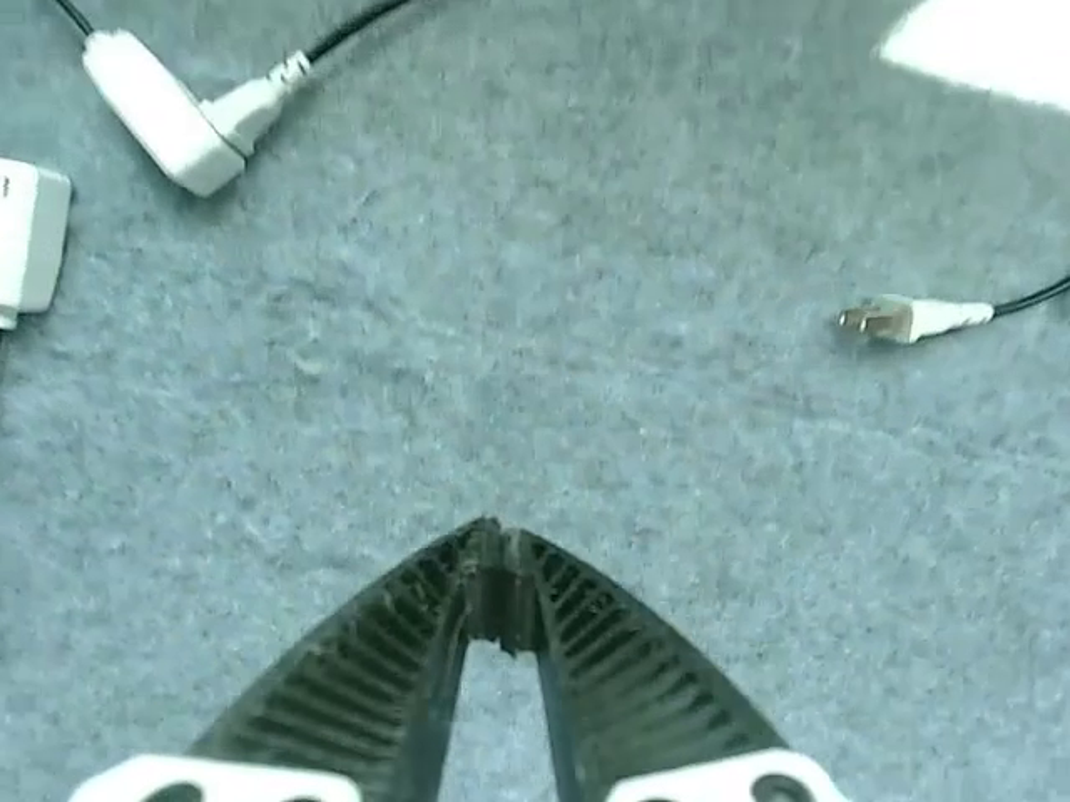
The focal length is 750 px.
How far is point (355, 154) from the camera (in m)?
0.269
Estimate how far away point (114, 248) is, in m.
0.266
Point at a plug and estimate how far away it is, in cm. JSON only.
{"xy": [35, 192], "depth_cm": 24.9}
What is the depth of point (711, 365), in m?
0.276
